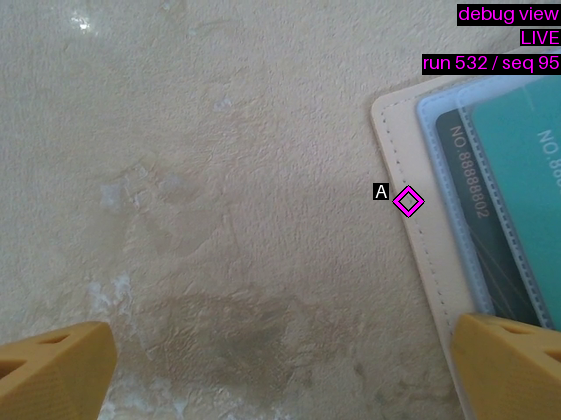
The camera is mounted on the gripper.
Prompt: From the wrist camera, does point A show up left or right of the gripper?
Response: right

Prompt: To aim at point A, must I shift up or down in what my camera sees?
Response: up

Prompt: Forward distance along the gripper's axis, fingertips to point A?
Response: approx. 2.0 cm

